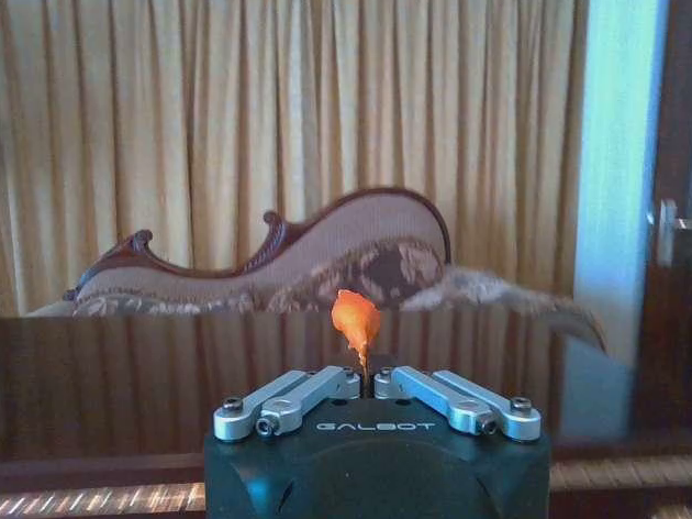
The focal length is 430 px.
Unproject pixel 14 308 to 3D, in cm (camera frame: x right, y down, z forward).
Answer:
(-177.9, 26.3, 226.1)

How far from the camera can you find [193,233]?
7.710 ft

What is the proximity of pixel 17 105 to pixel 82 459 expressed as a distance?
2.57m

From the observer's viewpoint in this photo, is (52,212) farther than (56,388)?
Yes

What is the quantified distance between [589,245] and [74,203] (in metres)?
2.65

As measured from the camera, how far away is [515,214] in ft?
8.21

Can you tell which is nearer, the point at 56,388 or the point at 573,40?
the point at 56,388

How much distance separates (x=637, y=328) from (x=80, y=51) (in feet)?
9.60

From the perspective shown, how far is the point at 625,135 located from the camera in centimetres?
182.5

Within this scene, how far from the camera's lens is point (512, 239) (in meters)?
2.50

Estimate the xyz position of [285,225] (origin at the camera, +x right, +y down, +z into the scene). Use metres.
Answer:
(-0.270, -0.148, 1.902)

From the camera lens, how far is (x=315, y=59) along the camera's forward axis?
2.33 metres

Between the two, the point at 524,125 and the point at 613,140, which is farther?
the point at 524,125

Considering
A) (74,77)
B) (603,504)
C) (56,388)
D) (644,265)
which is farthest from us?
(74,77)

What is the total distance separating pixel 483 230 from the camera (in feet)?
8.38

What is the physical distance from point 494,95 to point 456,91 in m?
0.23

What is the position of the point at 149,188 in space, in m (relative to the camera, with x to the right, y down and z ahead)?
(-1.068, -0.386, 2.319)

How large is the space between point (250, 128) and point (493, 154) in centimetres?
139.3

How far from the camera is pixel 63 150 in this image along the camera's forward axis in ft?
7.33

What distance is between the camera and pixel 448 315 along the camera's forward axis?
0.70 m

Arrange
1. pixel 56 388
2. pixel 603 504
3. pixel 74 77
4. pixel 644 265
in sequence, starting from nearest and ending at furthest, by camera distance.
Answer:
pixel 603 504 → pixel 56 388 → pixel 644 265 → pixel 74 77

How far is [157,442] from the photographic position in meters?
0.34

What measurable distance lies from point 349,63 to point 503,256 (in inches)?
55.02
